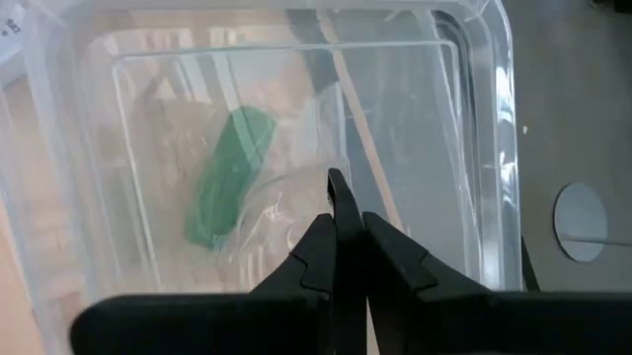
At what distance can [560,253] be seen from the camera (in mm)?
1607

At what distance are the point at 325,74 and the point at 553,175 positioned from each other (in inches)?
70.86

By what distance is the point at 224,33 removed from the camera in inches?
11.70

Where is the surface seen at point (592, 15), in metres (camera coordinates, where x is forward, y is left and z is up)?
(1.882, -1.637, 0.950)

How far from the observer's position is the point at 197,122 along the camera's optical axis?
287mm

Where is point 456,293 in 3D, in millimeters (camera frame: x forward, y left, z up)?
(57, -25, -21)

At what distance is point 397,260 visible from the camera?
7.0 centimetres

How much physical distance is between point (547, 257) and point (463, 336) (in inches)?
76.33

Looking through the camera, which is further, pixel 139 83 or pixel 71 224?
pixel 139 83

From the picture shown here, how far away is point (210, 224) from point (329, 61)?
19.0cm

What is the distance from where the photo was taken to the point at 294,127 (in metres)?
0.305

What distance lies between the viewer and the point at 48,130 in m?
0.247

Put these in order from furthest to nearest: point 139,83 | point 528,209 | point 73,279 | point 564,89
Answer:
point 564,89
point 528,209
point 139,83
point 73,279

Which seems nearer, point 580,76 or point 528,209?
point 528,209

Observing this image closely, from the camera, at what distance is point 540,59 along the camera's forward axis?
1.687 metres

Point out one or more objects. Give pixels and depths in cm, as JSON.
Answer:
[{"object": "green bandage", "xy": [229, 177], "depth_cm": 29.1}]

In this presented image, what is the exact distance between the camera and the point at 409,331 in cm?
6.2
